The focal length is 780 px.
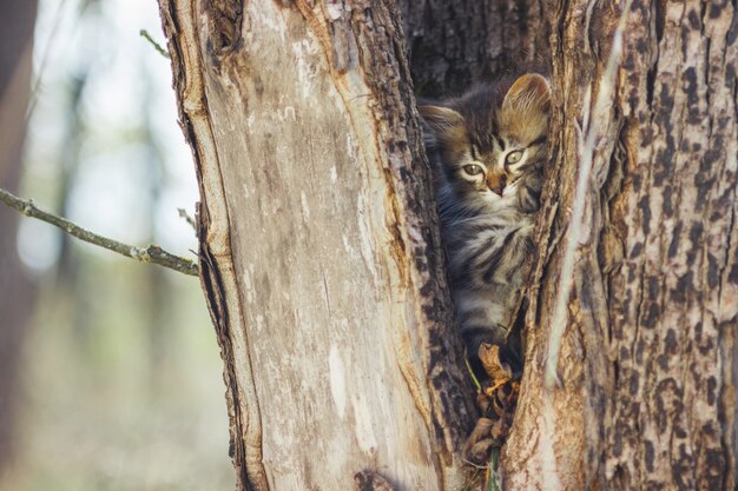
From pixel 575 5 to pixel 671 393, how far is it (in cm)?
79

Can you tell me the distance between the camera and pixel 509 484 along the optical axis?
5.44 ft

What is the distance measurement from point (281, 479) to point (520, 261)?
0.92 m

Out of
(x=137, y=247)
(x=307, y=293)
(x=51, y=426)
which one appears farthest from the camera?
(x=51, y=426)

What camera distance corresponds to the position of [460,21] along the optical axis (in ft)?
9.11

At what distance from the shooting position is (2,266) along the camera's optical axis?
5.88m

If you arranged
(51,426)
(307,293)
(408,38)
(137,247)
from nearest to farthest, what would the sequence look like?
(307,293), (137,247), (408,38), (51,426)

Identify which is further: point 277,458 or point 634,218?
point 277,458

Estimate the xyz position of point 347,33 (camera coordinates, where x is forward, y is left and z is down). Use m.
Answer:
(1.71, 0.05, -0.47)

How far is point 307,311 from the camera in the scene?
1733 mm

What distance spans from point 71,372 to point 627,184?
9.36 metres

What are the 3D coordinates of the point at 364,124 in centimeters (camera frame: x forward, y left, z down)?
(171, 1, -27)

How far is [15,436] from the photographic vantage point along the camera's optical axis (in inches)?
240

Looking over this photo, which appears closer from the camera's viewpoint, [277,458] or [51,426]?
[277,458]

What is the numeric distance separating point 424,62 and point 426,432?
61.4 inches

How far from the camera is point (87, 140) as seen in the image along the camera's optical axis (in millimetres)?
6184

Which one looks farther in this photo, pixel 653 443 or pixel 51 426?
pixel 51 426

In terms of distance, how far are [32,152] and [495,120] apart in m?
4.58

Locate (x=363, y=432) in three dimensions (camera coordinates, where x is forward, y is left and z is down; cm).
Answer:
(169, 1, 41)

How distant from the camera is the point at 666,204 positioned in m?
1.48

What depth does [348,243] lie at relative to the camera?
171 cm

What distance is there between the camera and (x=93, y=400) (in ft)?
31.0

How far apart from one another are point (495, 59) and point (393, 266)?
1406mm
